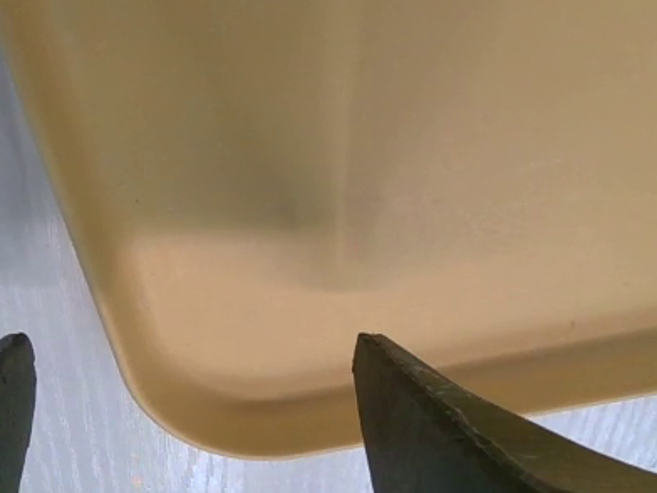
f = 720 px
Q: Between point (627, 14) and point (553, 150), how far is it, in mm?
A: 28 millimeters
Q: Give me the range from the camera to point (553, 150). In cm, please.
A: 15.9 centimeters
